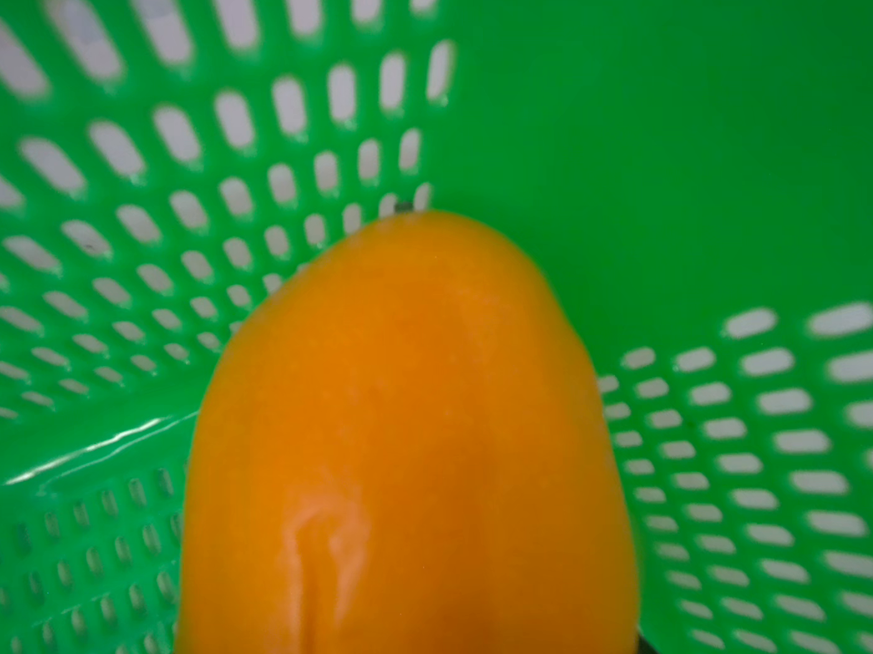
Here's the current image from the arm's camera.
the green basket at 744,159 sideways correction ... 2 in right
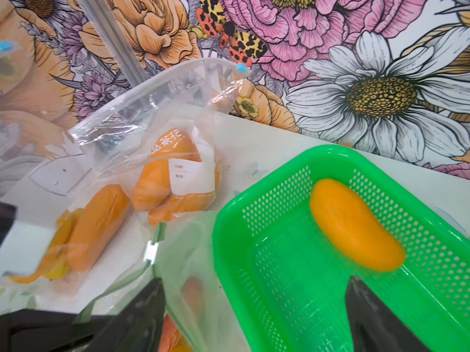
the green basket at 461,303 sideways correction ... 10 in right
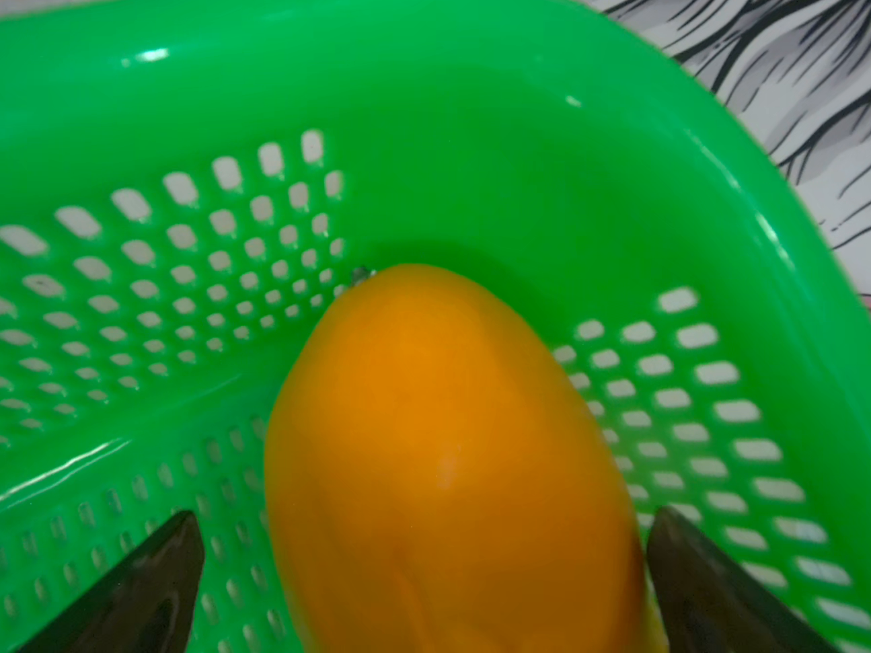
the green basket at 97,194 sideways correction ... 2 in left
